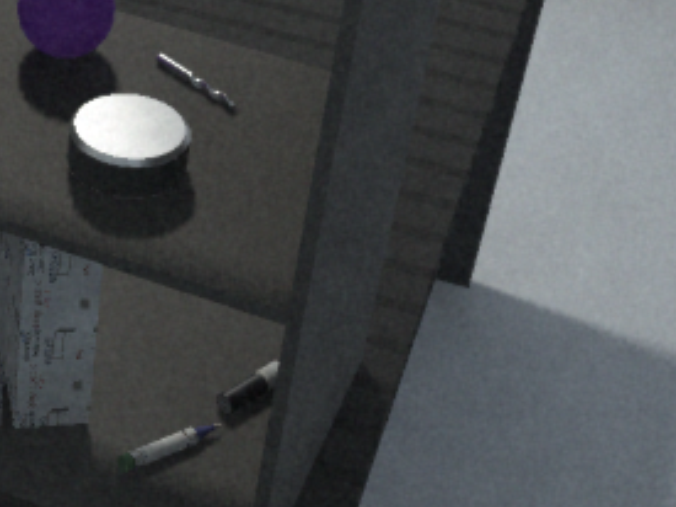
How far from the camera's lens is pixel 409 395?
244.7 centimetres

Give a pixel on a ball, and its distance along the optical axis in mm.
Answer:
(67, 8), 1285 mm

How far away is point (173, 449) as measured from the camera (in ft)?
4.551

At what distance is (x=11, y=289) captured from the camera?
1.364 metres

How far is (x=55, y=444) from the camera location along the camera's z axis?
1382 millimetres

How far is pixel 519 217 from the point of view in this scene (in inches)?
110.33

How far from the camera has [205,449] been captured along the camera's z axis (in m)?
1.405

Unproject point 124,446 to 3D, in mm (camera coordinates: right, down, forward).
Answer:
(-169, 153, 1393)

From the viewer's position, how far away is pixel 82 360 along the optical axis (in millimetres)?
1360

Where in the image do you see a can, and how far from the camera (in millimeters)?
(129, 146), 1200 millimeters

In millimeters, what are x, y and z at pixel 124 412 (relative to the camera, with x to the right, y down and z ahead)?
(-172, 129, 1423)

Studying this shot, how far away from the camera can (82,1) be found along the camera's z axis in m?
1.288
